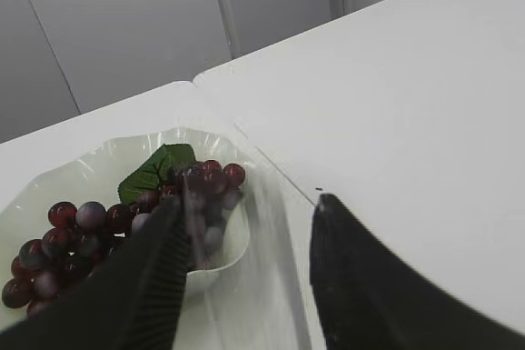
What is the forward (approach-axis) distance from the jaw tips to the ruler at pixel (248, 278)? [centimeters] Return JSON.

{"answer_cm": 14.7}

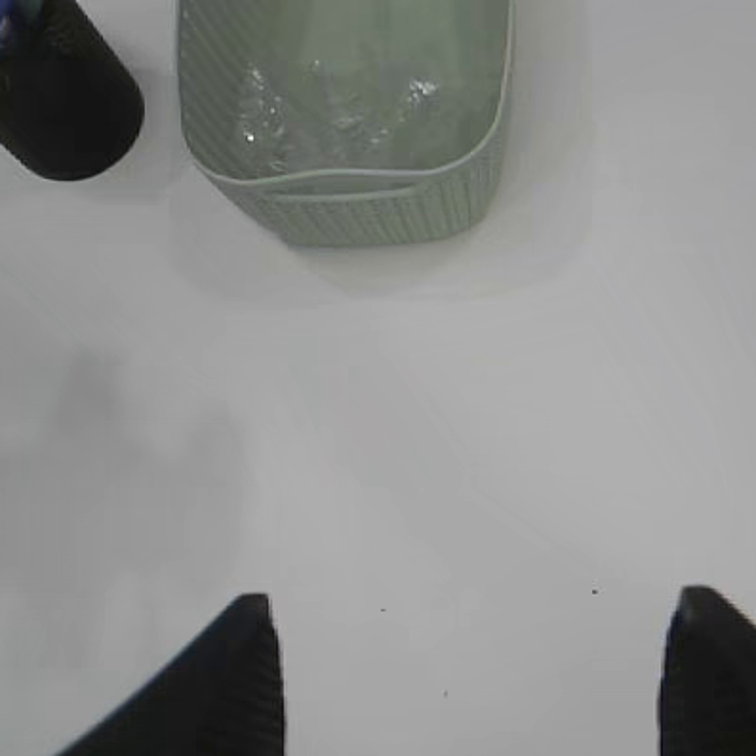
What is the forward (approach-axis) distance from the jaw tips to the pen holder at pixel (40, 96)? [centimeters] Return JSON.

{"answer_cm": 39.7}

